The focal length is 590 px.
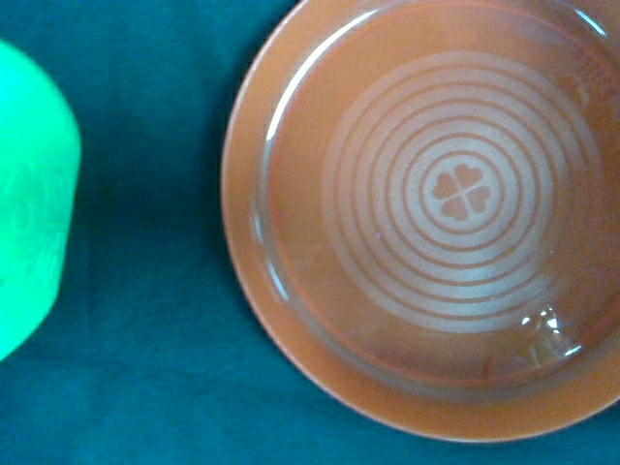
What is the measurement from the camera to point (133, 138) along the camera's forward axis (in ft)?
0.783

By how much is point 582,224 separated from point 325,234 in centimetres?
10.1

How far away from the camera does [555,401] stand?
0.228 metres

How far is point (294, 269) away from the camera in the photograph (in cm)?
23.4

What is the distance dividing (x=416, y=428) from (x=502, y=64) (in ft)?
0.476

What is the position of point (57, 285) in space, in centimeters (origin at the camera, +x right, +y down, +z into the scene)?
(-9.7, 2.0, 22.7)

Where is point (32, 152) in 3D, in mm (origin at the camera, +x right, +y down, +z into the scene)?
(-89, -26, 190)

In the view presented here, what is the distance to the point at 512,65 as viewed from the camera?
235 millimetres

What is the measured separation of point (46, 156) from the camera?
199mm

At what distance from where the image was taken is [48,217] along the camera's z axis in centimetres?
20.9

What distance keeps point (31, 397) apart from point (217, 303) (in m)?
0.084

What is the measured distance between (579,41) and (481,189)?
69 mm

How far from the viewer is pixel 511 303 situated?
23.5 centimetres

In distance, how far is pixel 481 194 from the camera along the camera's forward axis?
0.236 metres

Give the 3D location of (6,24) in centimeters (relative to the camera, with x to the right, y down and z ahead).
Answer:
(-12.3, -8.4, 23.9)

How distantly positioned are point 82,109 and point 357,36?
11.4cm

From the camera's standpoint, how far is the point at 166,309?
0.783ft

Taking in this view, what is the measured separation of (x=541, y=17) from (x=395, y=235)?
10.3 centimetres
